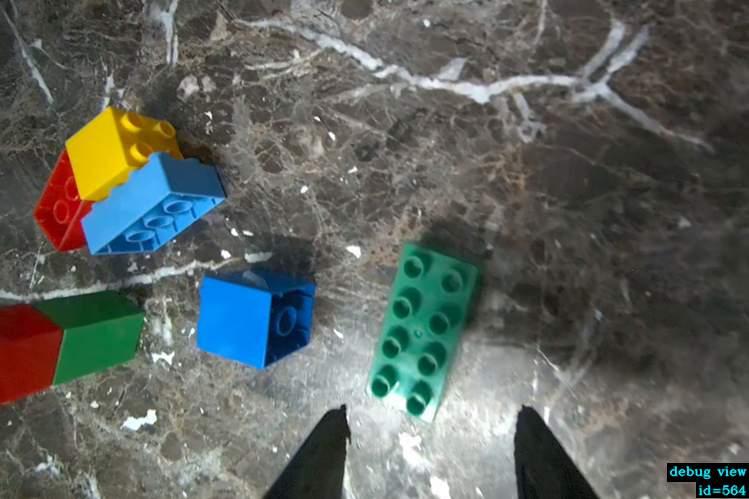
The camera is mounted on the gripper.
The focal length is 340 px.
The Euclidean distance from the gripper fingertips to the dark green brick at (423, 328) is 45 millimetres.
